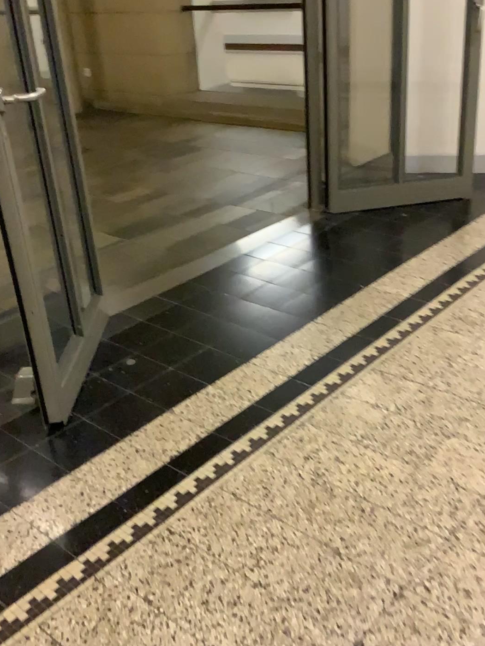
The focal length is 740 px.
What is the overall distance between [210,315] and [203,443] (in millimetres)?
885

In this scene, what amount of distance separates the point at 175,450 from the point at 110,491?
253 mm

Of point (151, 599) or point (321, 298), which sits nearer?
point (151, 599)

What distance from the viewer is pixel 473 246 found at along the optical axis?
3.57 meters

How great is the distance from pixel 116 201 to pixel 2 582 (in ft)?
10.3

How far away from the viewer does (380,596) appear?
5.63ft

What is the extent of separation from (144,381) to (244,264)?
111 cm

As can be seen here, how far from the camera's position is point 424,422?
7.59ft

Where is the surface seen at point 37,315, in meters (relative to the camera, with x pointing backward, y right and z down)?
(-2.31, -0.64, -0.02)

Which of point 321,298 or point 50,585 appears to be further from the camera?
point 321,298

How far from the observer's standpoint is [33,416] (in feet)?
8.17

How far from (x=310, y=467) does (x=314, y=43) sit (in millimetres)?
2538

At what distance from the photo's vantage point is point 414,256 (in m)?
3.51

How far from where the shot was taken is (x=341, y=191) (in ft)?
14.1

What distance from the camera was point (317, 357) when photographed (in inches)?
107

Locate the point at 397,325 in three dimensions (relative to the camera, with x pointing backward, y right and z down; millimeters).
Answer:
(-2901, 609, 12)

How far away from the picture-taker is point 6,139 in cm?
203

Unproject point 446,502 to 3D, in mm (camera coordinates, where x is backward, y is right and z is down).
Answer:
(-1978, 543, 480)

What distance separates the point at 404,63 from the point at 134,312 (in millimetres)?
2432

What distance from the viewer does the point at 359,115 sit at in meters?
4.80
